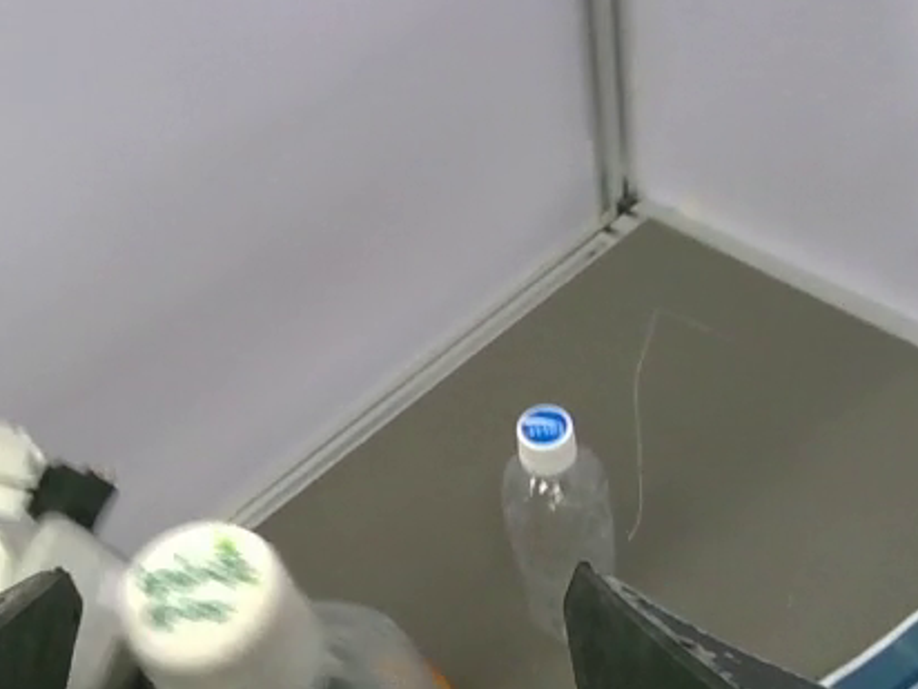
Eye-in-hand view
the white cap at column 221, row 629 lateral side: left
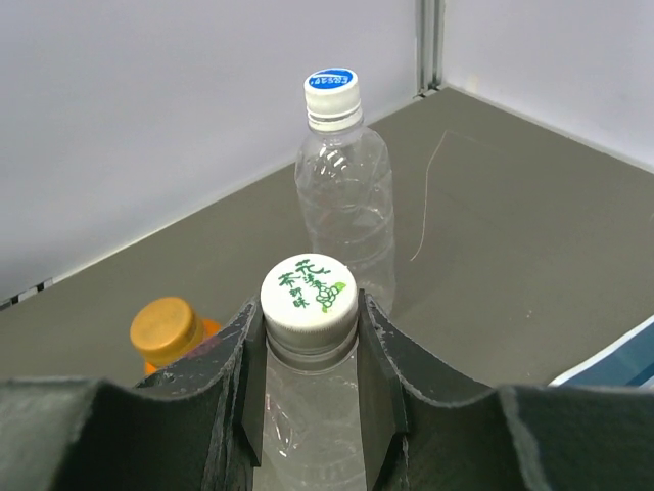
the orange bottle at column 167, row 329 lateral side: left
